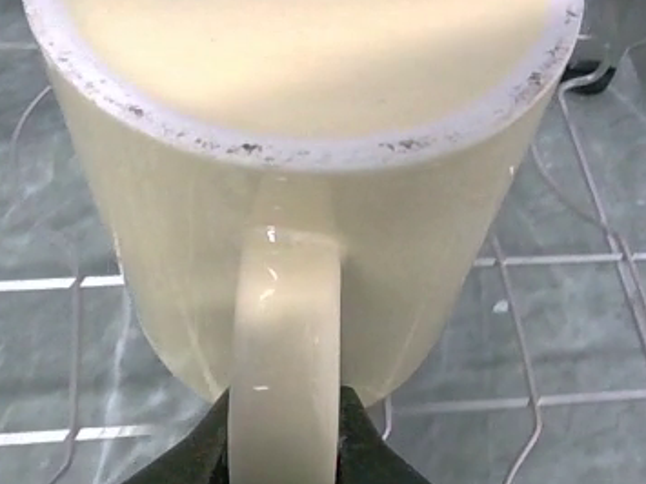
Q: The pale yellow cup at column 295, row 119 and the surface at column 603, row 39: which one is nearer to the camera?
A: Pretty sure it's the pale yellow cup at column 295, row 119.
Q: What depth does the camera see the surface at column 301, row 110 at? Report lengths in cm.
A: About 9.2cm from the camera.
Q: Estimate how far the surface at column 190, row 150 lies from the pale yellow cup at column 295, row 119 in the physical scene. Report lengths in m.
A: That's roughly 0.014m.
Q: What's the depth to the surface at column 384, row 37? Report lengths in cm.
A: Close to 10.0cm.
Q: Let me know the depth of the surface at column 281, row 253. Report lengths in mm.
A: Roughly 97mm.
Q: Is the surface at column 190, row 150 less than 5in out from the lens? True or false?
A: True.
